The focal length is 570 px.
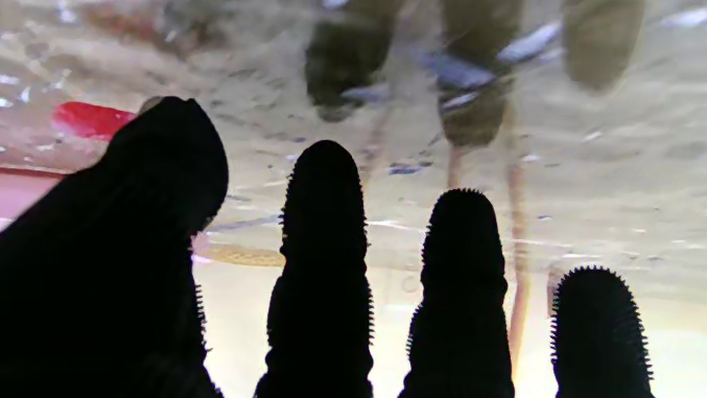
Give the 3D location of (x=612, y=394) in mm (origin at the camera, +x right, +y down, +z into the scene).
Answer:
(46, 35, 112)

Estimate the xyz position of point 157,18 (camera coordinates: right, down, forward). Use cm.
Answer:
(-3.4, -3.1, 9.4)

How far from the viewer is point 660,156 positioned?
140 millimetres

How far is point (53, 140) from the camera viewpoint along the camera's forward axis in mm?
186

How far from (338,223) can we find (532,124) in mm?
46

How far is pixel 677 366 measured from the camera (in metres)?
0.479

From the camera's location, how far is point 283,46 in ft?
0.331

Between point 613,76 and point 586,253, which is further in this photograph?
point 586,253

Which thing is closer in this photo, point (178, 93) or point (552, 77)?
point (552, 77)

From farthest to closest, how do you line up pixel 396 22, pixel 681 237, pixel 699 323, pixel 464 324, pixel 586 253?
1. pixel 699 323
2. pixel 586 253
3. pixel 681 237
4. pixel 464 324
5. pixel 396 22

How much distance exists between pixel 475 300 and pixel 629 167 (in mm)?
57

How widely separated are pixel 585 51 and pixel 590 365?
0.060 meters

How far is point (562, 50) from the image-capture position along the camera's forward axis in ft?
0.311

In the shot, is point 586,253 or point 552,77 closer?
point 552,77

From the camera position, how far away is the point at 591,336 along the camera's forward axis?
0.121 meters

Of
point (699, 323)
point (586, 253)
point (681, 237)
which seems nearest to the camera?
point (681, 237)

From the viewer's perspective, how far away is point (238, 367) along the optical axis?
0.557 meters

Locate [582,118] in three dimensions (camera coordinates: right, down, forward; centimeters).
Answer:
(4.6, -1.7, 12.2)

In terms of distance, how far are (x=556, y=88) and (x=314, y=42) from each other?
4.5 centimetres

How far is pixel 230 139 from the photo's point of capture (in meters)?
0.159

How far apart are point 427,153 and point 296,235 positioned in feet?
0.157

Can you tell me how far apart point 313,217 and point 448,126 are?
0.038 m

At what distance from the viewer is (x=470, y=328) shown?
4.79 inches
